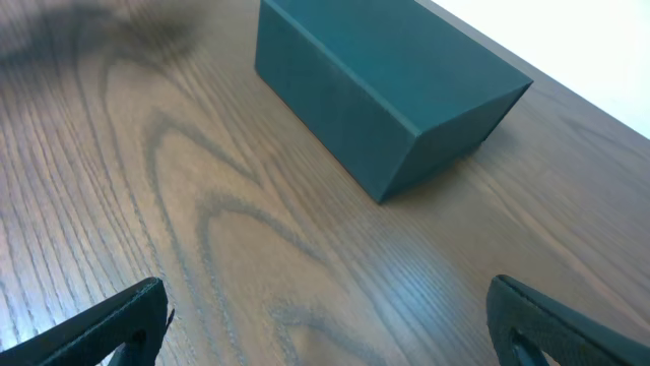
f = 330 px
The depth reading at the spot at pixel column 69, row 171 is 24 centimeters.
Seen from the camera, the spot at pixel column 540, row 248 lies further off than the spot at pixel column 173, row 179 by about 4 centimeters.
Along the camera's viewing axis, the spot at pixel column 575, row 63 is 52 centimeters out.
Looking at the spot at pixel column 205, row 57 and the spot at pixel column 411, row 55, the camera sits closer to the spot at pixel column 411, row 55.
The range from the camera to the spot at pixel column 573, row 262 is 29 centimeters.
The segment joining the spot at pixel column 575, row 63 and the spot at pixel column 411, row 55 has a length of 41 centimeters.
